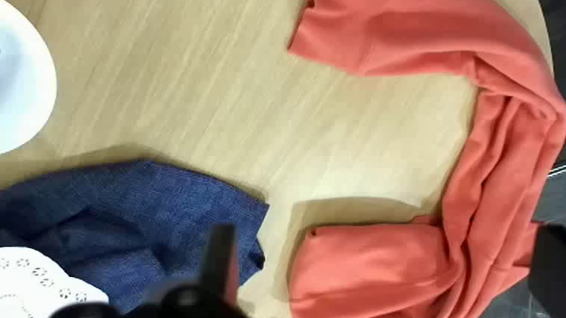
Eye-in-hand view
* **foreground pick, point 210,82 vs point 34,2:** Point 34,2.
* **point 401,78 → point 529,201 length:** 25.7 cm.
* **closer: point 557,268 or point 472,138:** Point 557,268.
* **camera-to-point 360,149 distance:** 65.6 cm.
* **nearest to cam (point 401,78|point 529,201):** Point 401,78.
